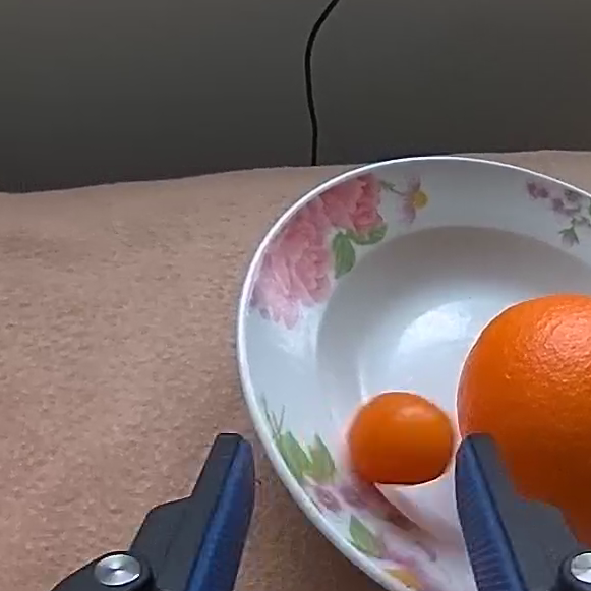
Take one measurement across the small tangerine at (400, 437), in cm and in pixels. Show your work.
Actual span: about 2.3 cm
Opposite edges: (398, 392), (404, 486)
Span in pixels = sqrt((404 - 398)^2 + (486 - 392)^2) = 94 px
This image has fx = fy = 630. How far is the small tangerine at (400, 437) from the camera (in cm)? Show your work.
Distance = focal length * actual span / span in pixels = 630 * 2.3 / 94 = 15.4 cm
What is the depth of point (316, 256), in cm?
19.7
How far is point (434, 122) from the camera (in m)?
0.45
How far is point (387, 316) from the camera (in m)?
0.21
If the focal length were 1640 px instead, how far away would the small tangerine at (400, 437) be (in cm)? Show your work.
Distance = focal length * actual span / span in pixels = 1640 * 2.3 / 94 = 40.1 cm
